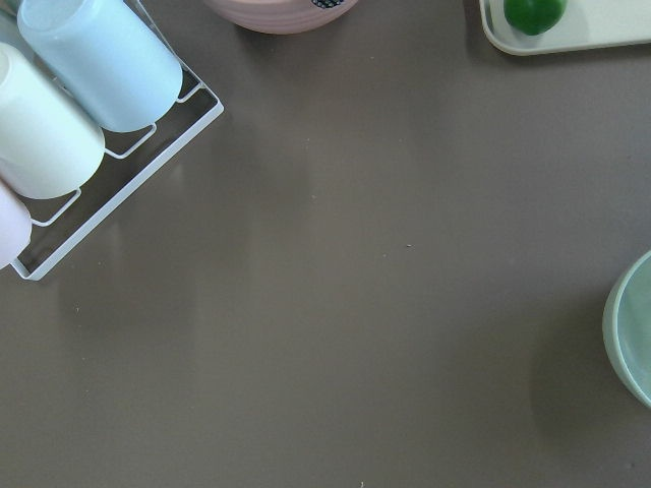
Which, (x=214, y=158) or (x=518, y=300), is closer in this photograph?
(x=518, y=300)

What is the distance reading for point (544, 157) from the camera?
39.7cm

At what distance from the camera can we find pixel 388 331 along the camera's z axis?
382 millimetres

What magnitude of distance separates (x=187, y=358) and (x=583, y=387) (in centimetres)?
31.4

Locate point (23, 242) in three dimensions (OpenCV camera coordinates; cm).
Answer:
(-21.8, -0.3, 34.1)

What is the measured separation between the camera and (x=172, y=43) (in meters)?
0.441

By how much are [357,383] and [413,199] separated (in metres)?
0.158

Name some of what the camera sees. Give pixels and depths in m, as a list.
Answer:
- cup rack [133,192]: 0.418 m

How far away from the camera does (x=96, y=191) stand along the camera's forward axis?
16.44 inches

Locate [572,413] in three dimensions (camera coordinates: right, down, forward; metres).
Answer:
(0.188, 0.128, 0.361)

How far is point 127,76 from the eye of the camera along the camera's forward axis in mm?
303

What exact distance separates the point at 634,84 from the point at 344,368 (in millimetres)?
343

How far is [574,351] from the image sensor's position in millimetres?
369

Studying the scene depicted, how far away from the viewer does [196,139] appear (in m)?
0.422

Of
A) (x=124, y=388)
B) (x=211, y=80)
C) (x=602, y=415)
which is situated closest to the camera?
(x=602, y=415)

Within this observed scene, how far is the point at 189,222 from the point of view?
41.0 centimetres

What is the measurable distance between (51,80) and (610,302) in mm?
401

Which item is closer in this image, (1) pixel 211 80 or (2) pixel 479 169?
(2) pixel 479 169
